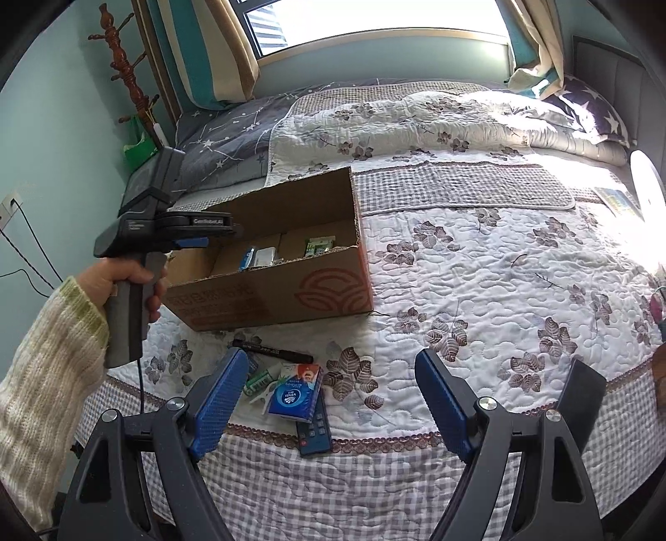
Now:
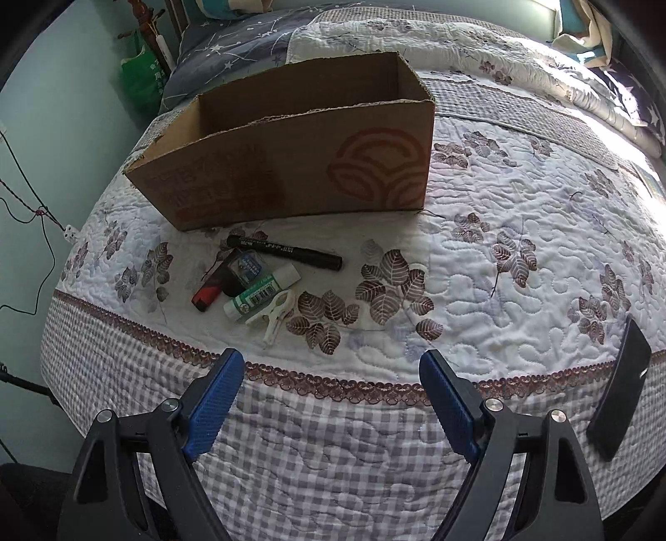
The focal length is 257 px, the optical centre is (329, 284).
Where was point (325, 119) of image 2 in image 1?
[286, 268]
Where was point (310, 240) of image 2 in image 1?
[291, 343]
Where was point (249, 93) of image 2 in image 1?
[237, 213]
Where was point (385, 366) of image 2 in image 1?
[343, 428]
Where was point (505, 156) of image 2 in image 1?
[450, 241]
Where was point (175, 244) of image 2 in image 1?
[193, 342]
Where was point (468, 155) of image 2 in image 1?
[416, 250]
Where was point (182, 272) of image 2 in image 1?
[201, 365]
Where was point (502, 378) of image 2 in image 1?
[430, 431]
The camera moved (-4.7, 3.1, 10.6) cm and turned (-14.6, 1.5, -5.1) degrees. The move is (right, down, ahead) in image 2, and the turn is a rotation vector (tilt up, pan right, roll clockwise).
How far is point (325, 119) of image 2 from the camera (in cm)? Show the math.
Match in image 1: (286, 268)
Lens distortion: too large to triangulate
Depth by eye ≈ 16.4 cm
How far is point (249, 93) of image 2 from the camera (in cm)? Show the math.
Match in image 1: (237, 213)
Lens distortion: too large to triangulate
Depth by eye ≈ 30.9 cm
